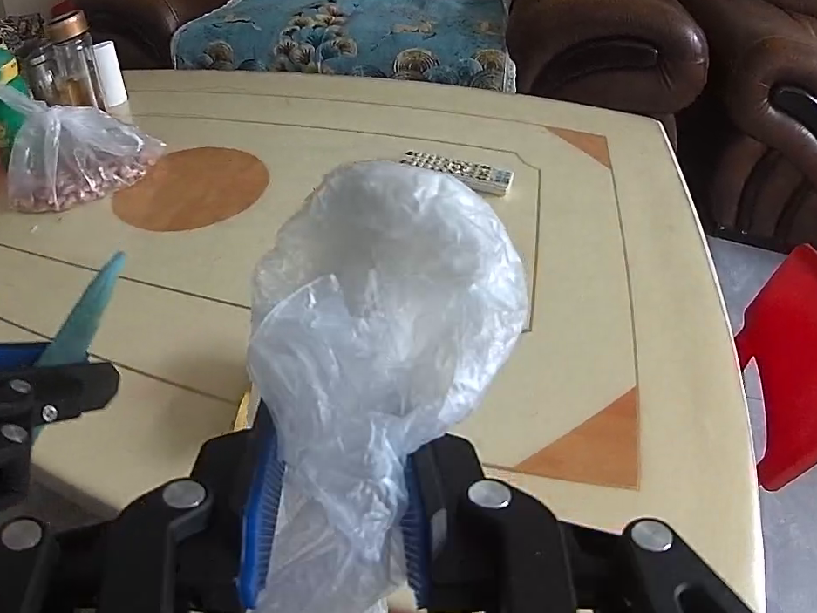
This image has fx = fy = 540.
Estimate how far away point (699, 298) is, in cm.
45.4
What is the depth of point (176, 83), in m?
0.96
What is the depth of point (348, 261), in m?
0.11
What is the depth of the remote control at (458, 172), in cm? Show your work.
True size ≈ 13.5 cm
Edge pixels: (402, 159), (511, 185)
Size in the image = sqrt((511 - 402)^2 + (185 - 159)^2) = 112 px
Distance = focal length * true size / size in the image = 540 * 13.5 / 112 = 65.1 cm
